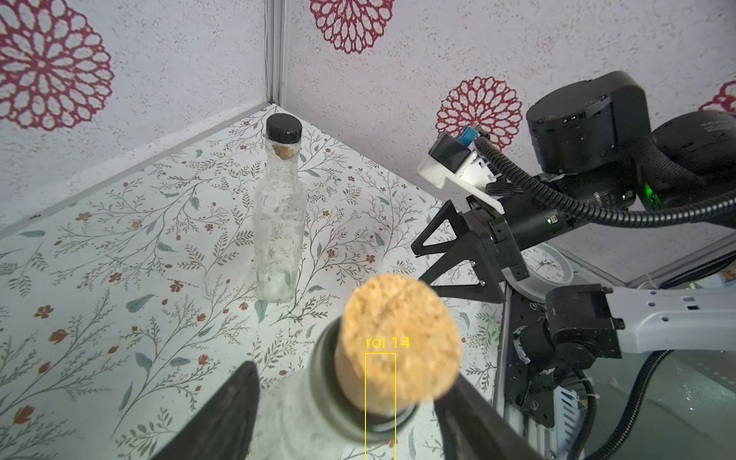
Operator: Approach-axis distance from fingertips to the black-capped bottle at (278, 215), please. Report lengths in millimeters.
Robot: 170
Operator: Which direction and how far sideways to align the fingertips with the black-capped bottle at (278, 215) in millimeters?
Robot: left by 71
